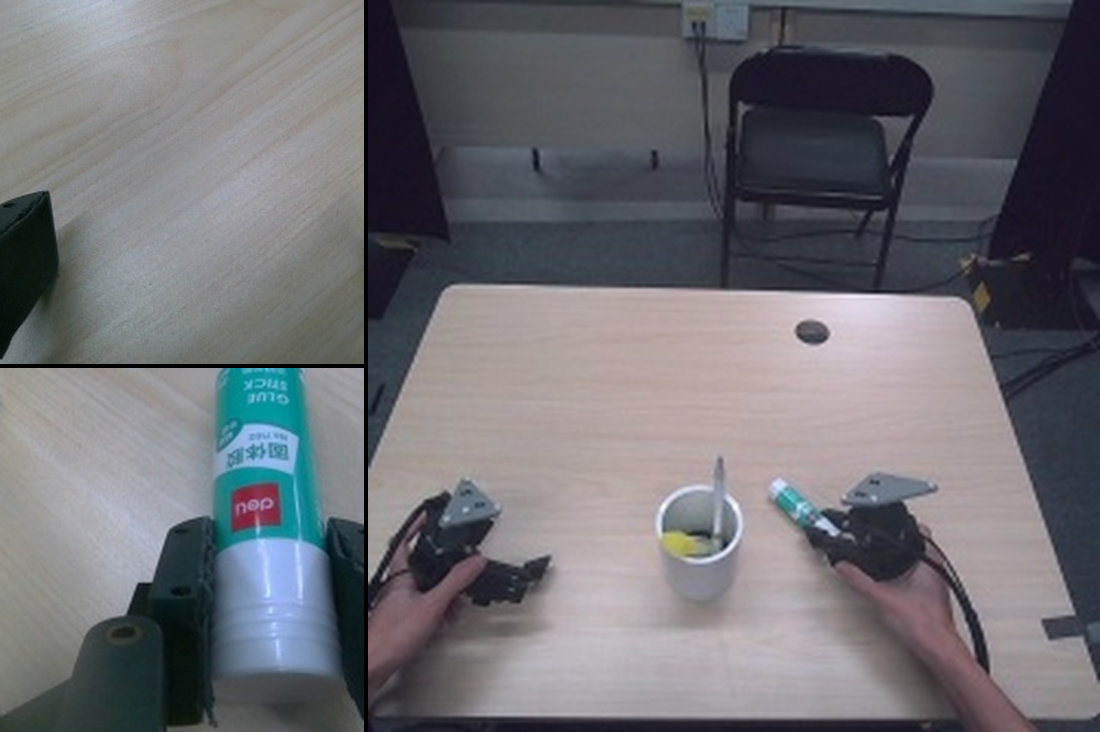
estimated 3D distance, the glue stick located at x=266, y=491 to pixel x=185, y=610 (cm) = 3.3
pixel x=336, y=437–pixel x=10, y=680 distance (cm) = 10.7
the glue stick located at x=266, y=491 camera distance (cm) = 9.3
